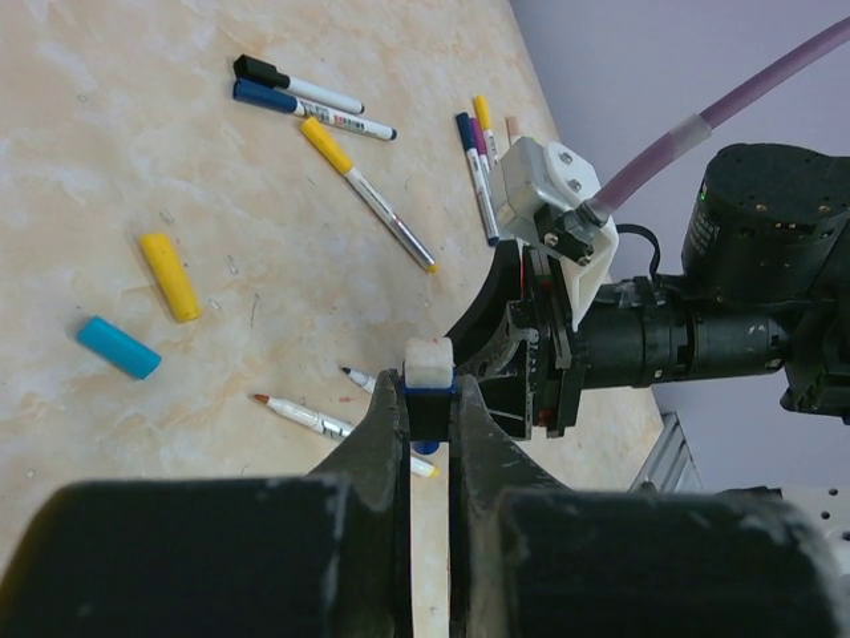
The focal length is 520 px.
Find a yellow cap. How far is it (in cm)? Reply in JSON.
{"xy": [171, 275], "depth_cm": 23.3}
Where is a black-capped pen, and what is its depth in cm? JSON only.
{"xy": [295, 85], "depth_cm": 33.4}
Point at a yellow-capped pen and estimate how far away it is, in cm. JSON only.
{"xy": [365, 193], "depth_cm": 36.0}
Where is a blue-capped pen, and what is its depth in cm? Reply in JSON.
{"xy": [312, 112], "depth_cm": 34.1}
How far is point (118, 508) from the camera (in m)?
0.033
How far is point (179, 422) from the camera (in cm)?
22.7
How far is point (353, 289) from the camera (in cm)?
33.6
